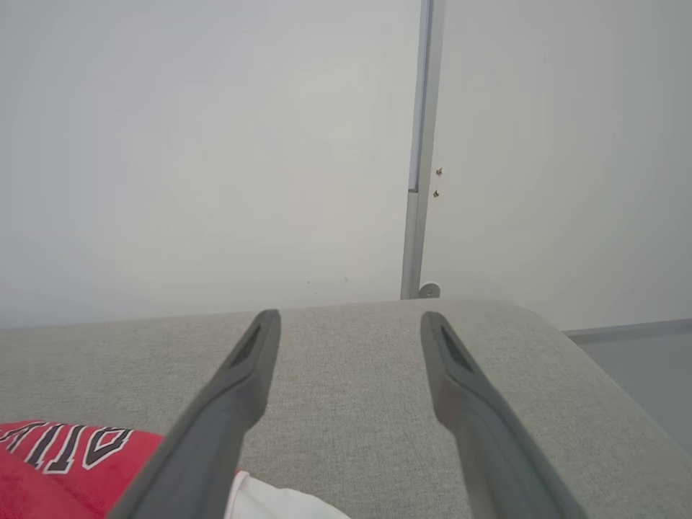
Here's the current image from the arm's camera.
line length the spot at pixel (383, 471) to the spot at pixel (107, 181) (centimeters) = 48.5
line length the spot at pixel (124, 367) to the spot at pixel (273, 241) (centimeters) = 27.0
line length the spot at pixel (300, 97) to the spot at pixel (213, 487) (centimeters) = 48.0
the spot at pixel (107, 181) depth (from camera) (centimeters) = 47.4
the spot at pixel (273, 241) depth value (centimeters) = 55.1
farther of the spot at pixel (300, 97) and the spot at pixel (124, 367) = spot at pixel (300, 97)
